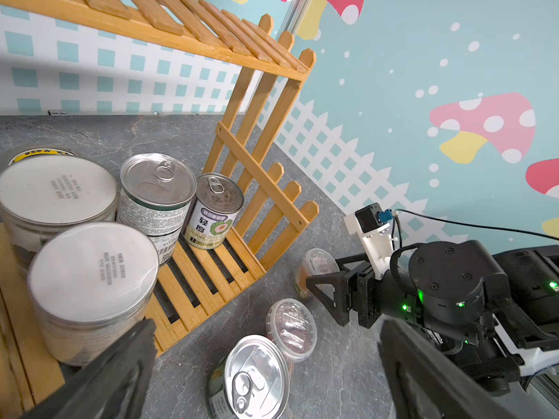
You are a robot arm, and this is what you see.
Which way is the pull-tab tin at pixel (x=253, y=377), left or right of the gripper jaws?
Left.
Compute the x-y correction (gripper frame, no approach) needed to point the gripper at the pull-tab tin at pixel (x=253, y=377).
Left by 0.5 inches / down by 6.8 inches.
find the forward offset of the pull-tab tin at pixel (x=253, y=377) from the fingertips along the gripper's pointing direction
3.1 inches.
